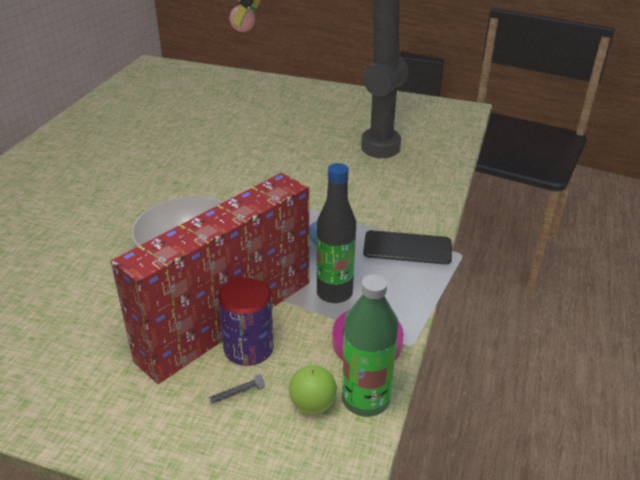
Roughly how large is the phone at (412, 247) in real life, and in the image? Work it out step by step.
Actual size ≈ 15.1 cm
Opposite edges: (364, 243), (451, 251)
Size in pixels = sqrt((451 - 364)^2 + (251 - 243)^2) = 87 px
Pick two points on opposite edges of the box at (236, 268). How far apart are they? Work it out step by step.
Actual size ≈ 30.7 cm
Opposite edges: (125, 327), (308, 231)
Size in pixels = sqrt((308 - 125)^2 + (327 - 231)^2) = 207 px
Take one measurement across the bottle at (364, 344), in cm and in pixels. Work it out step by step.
Actual size ≈ 6.3 cm
Opposite edges: (344, 343), (395, 347)
Size in pixels = sqrt((395 - 344)^2 + (347 - 343)^2) = 51 px
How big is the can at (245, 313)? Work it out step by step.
Actual size ≈ 12.4 cm
Opposite edges: (244, 278), (248, 365)
Size in pixels = sqrt((248 - 244)^2 + (365 - 278)^2) = 87 px
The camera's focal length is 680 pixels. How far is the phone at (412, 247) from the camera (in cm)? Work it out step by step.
Depth = focal length * actual size / size in pixels = 680 * 15.1 / 87 = 118.0 cm
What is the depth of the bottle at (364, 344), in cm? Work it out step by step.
Depth = focal length * actual size / size in pixels = 680 * 6.3 / 51 = 84.0 cm
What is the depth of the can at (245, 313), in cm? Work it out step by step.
Depth = focal length * actual size / size in pixels = 680 * 12.4 / 87 = 96.9 cm
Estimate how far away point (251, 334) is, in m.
0.93
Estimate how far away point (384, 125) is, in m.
1.42
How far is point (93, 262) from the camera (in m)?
1.16
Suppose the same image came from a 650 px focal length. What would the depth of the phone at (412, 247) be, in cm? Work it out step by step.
Depth = focal length * actual size / size in pixels = 650 * 15.1 / 87 = 112.8 cm
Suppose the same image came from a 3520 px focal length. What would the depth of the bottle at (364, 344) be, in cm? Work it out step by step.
Depth = focal length * actual size / size in pixels = 3520 * 6.3 / 51 = 434.8 cm
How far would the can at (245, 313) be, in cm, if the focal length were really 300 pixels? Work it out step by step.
Depth = focal length * actual size / size in pixels = 300 * 12.4 / 87 = 42.8 cm
